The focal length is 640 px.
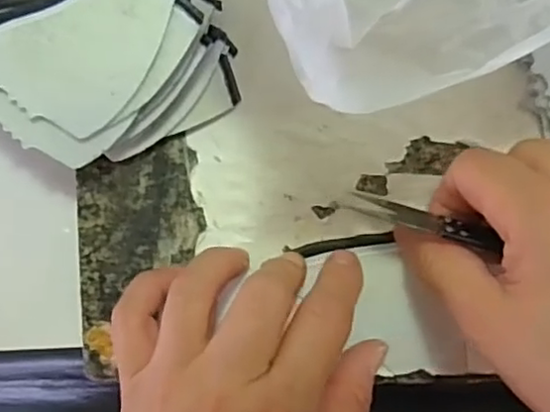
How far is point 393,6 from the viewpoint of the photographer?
19.3cm

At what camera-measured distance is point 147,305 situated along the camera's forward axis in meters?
0.265

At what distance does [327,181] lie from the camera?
0.959 feet

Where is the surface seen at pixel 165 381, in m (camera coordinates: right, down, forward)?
(-0.042, 0.066, 0.241)

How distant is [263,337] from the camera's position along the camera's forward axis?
239 mm

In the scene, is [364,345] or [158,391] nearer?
[158,391]

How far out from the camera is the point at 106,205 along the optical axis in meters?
0.295

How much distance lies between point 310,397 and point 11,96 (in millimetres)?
174

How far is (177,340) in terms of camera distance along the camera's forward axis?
24.0cm

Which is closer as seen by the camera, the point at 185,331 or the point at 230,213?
the point at 185,331

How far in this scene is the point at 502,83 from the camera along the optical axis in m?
0.286

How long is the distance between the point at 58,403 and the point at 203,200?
224 millimetres

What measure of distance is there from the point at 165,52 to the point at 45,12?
0.185 feet

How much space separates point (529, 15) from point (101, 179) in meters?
0.188

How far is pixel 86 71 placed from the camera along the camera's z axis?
0.261 metres

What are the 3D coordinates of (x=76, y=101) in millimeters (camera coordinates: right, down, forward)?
(-85, -45, 264)

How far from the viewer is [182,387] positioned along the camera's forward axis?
23.6 cm

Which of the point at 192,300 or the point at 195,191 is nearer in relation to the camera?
the point at 192,300

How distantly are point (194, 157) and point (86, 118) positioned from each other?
0.176 feet

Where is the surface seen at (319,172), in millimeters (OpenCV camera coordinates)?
(18, -15, 292)

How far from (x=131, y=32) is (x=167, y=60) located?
19 mm
